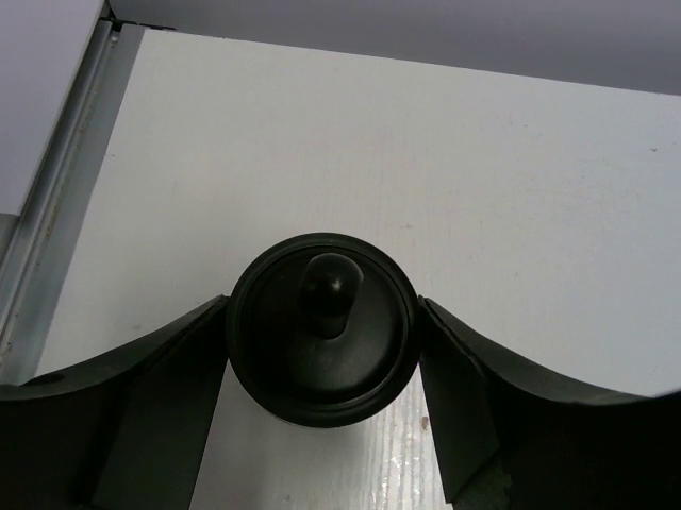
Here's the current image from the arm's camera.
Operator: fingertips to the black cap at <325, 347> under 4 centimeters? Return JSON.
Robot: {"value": true}
